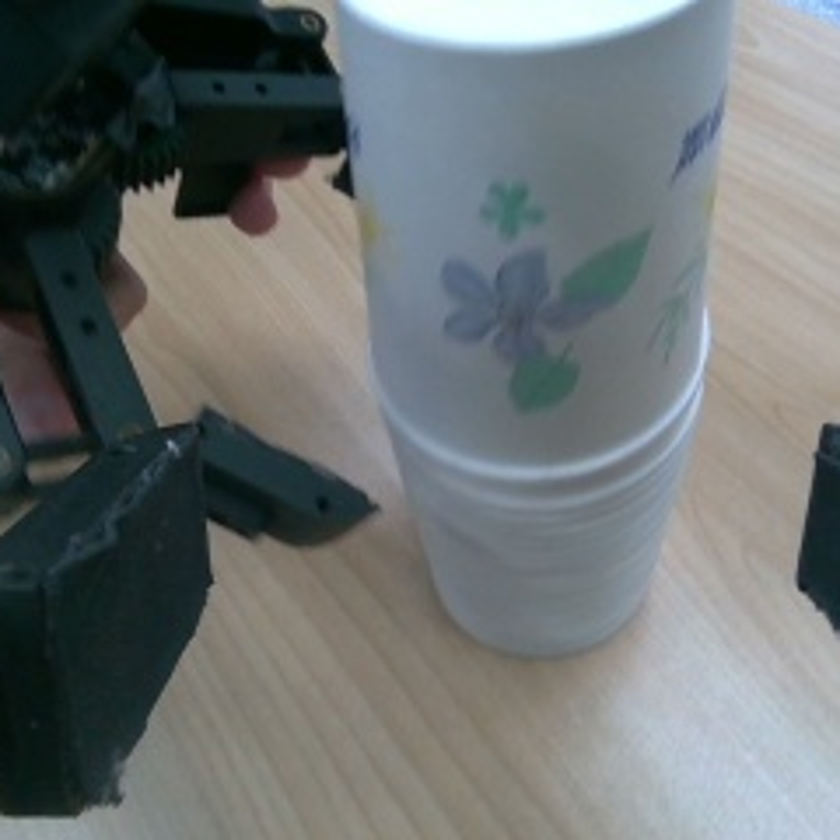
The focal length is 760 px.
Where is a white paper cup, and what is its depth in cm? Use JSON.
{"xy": [537, 110], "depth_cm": 9.5}
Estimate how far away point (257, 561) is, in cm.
26.3
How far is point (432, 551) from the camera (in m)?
0.204
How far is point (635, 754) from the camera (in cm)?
21.4
